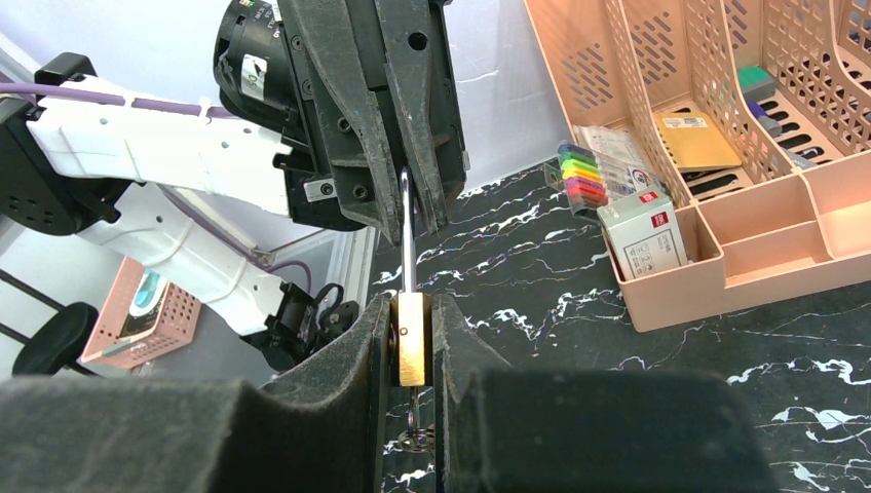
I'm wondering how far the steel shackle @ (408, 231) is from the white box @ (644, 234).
30.3 cm.
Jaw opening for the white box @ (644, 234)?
5.6 cm.
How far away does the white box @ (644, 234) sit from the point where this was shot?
37.6 cm.
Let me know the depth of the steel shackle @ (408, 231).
13.6 cm.
